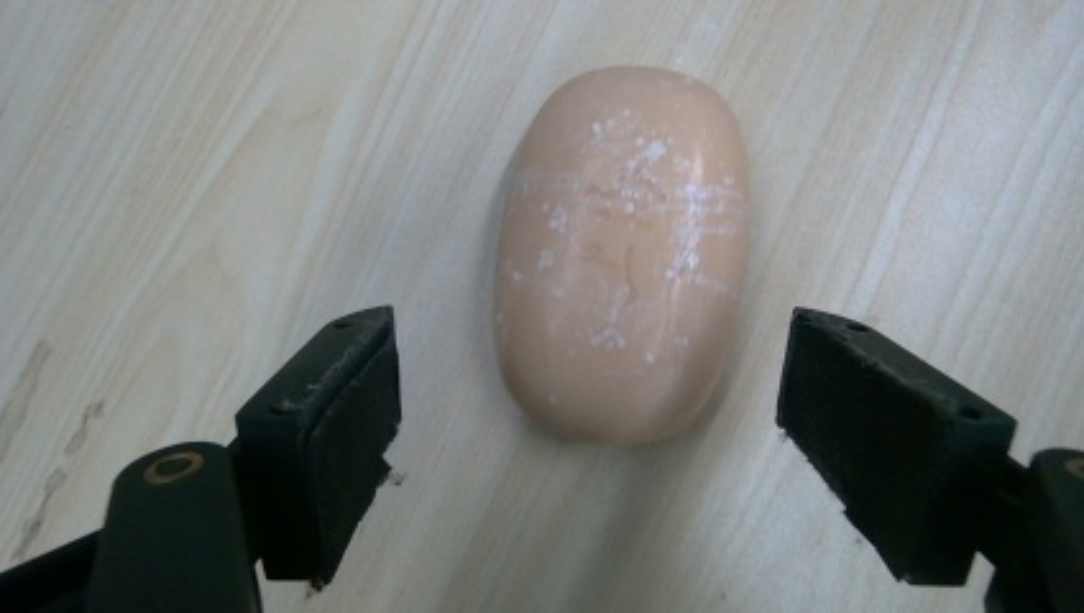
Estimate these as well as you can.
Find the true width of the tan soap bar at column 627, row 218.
~5.6 centimetres
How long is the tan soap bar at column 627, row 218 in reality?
~9.0 centimetres
